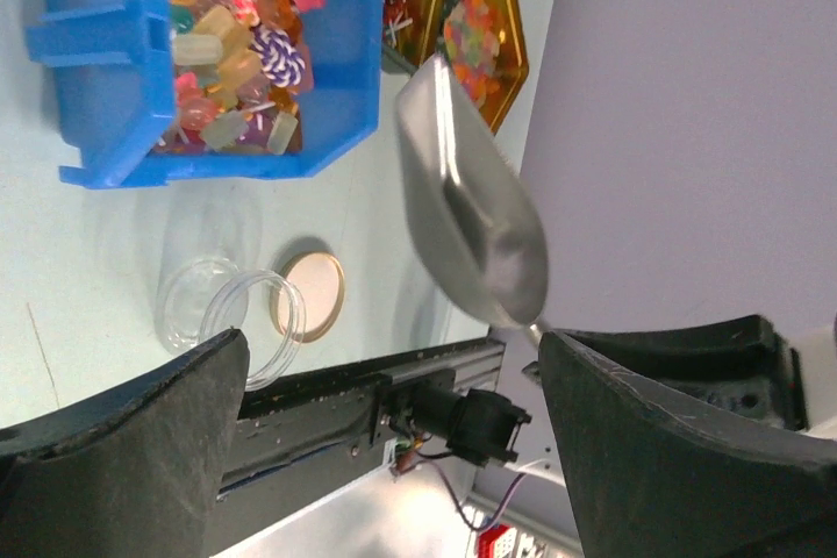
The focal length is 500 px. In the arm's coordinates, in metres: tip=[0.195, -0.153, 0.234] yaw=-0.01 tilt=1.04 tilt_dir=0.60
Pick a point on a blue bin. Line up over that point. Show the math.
Blue bin: at (99, 40)
Where the gripper would land: (50, 226)
Offset right in the image ≈ 0.007 m
Offset up in the image ≈ 0.090 m
Image right, in the arm's axes = (cos(yaw), sin(yaw)) = (cos(-0.01), sin(-0.01)) = (1.000, -0.010)
Image up, in the arm's axes = (-sin(yaw), cos(yaw)) = (0.010, 1.000)
Move = offset right · image right + offset up · image up = 0.007 · (1.000, -0.010) + 0.090 · (0.010, 1.000) = (0.008, 0.090) m
Target = tip + move = (0.195, -0.153) + (0.008, 0.090) = (0.203, -0.063) m
Length of the move = √(0.008² + 0.090²) = 0.090 m
Lined up to begin with (within 0.02 m)? 0.090 ≥ 0.02, so no
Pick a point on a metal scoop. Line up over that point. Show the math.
Metal scoop: at (476, 226)
Where the gripper would land: (50, 226)
Offset right in the image ≈ 0.094 m
Offset up in the image ≈ 0.012 m
Image right, in the arm's axes = (cos(yaw), sin(yaw)) = (cos(-0.01), sin(-0.01)) = (1.000, -0.010)
Image up, in the arm's axes = (-sin(yaw), cos(yaw)) = (0.010, 1.000)
Move = offset right · image right + offset up · image up = 0.094 · (1.000, -0.010) + 0.012 · (0.010, 1.000) = (0.094, 0.011) m
Target = tip + move = (0.195, -0.153) + (0.094, 0.011) = (0.289, -0.142) m
Length of the move = √(0.094² + 0.011²) = 0.095 m
Lined up to begin with (within 0.02 m)? 0.095 ≥ 0.02, so no
